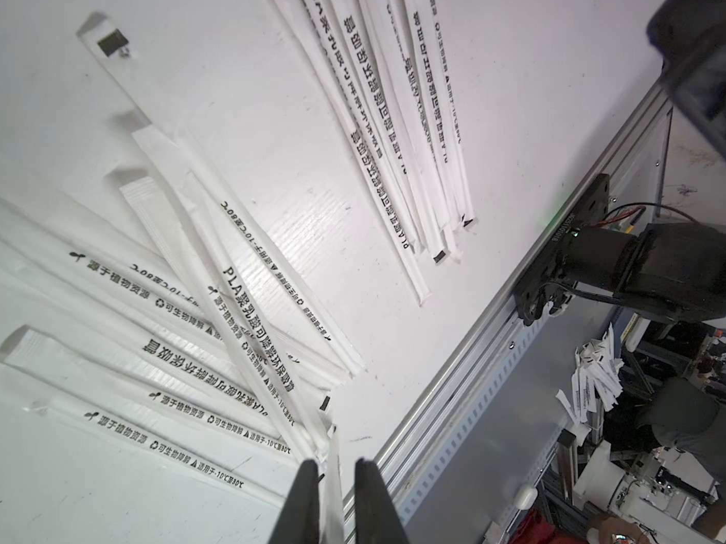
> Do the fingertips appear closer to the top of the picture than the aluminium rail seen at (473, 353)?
no
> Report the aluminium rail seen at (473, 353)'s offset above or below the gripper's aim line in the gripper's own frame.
149 mm down
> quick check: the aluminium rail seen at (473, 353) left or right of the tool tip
right
